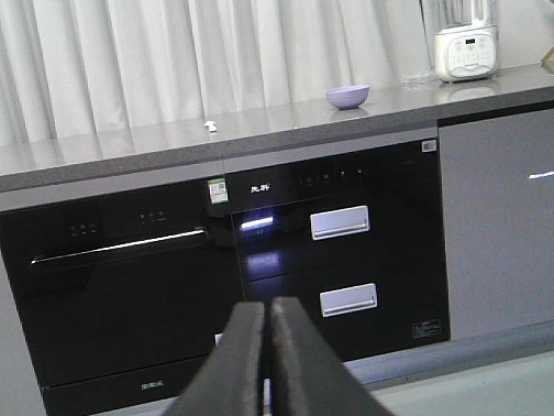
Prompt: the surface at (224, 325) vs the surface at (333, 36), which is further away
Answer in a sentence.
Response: For the surface at (224, 325) versus the surface at (333, 36), the deeper object is the surface at (333, 36).

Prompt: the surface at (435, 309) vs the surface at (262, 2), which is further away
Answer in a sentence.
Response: For the surface at (435, 309) versus the surface at (262, 2), the deeper object is the surface at (262, 2).

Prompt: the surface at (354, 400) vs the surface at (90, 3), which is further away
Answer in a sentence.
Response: For the surface at (354, 400) versus the surface at (90, 3), the deeper object is the surface at (90, 3).

